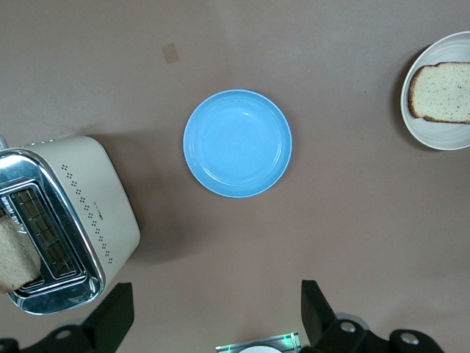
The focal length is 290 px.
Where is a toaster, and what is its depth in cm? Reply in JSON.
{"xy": [62, 194], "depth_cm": 38.7}
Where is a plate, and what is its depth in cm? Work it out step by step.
Pixel: (237, 140)
Edge pixels: (183, 143), (291, 143)
Apparent size = 291 − 183 = 108 px
Real size ≈ 20.0 cm
Depth = focal length × real size / apparent size = 290 × 20.0 / 108 = 53.7 cm
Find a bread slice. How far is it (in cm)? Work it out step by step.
Pixel: (439, 87)
Edge pixels: (439, 63), (439, 121)
Apparent size = 121 − 63 = 58 px
Real size ≈ 10.0 cm
Depth = focal length × real size / apparent size = 290 × 10.0 / 58 = 50.0 cm
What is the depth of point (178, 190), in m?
0.568
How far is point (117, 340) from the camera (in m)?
0.131
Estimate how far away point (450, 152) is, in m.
0.544
